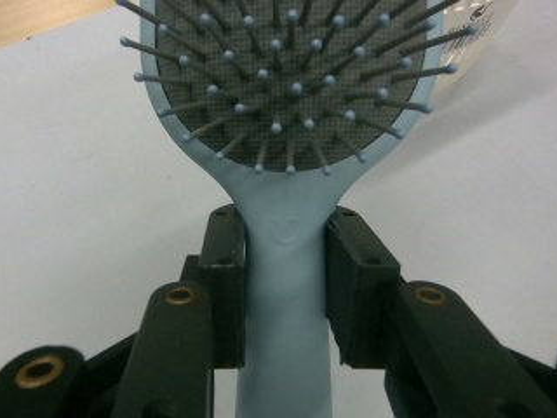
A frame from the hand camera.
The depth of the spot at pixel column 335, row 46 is 8.0 centimetres.
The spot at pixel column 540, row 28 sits 29.2 centimetres from the camera.
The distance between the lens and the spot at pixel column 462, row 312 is 6.8 centimetres.
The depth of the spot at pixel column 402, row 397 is 7.1 centimetres.
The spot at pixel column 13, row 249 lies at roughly 19.1 centimetres from the camera.
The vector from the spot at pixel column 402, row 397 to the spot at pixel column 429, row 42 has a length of 6.9 centimetres.
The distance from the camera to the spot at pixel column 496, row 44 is 28.3 centimetres.
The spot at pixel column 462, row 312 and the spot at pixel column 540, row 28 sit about 31.5 centimetres from each other.
